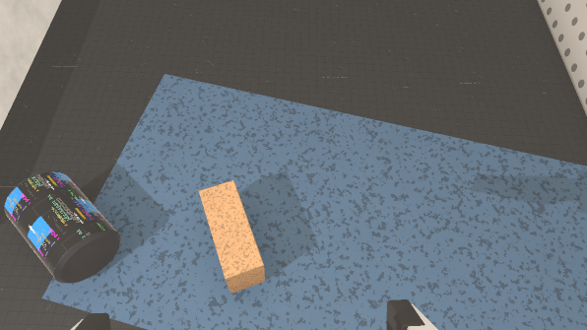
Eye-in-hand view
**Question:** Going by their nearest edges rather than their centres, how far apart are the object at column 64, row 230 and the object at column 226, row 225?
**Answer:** 9.7 cm

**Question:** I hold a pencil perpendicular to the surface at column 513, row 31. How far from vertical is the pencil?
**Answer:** 0 degrees

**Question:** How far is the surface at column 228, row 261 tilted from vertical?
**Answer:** 90 degrees

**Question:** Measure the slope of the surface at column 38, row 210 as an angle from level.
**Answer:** 7 degrees

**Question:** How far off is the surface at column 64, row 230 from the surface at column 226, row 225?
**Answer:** 16.2 cm

